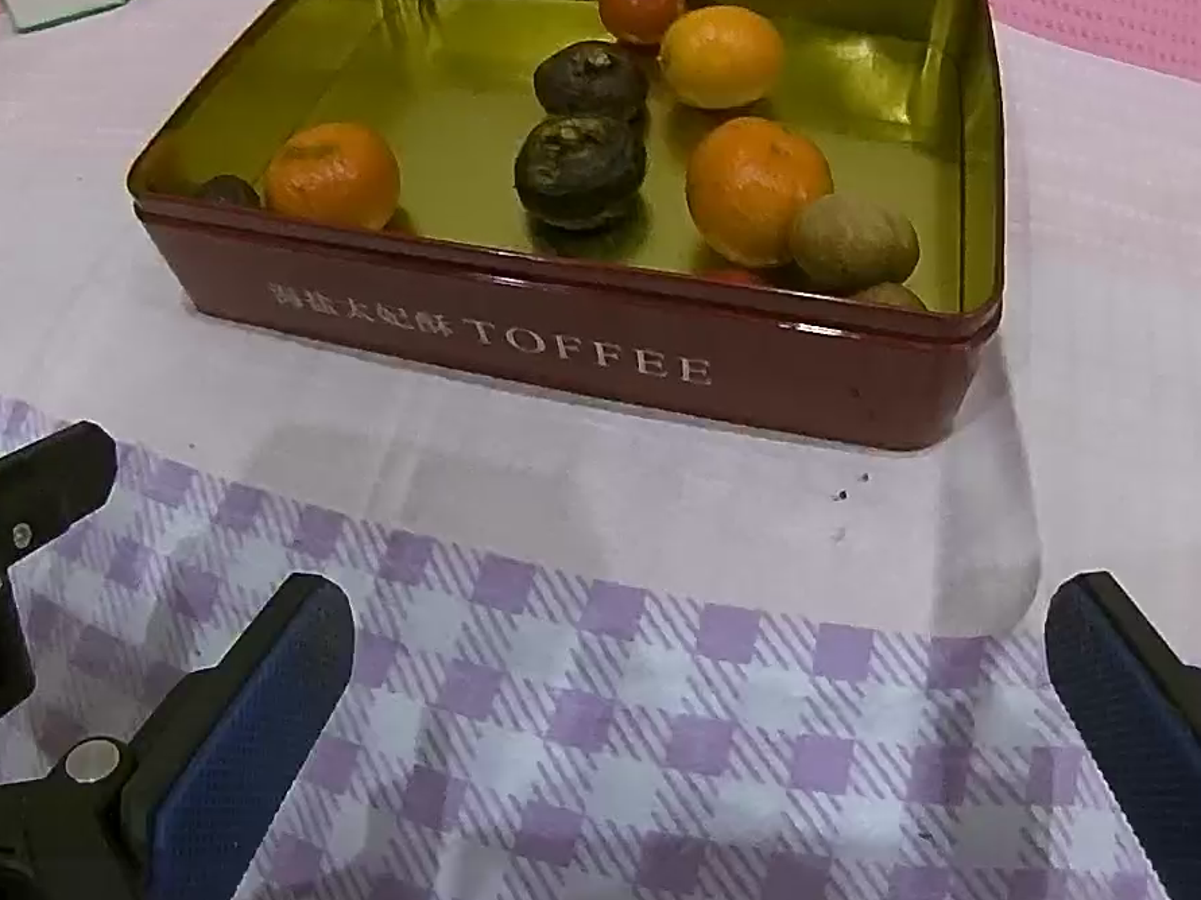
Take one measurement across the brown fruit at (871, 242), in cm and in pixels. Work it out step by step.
Real span ≈ 3.2 cm
Edges: (789, 242), (918, 242)
Span in the image = 918 − 789 = 129 px
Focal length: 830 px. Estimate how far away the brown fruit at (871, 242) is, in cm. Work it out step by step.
Depth = focal length × real span / span in the image = 830 × 3.2 / 129 = 20.6 cm
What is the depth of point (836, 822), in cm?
14.7
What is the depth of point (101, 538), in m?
0.18
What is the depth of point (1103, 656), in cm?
8.8
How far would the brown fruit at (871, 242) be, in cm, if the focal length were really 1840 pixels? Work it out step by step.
Depth = focal length × real span / span in the image = 1840 × 3.2 / 129 = 45.6 cm
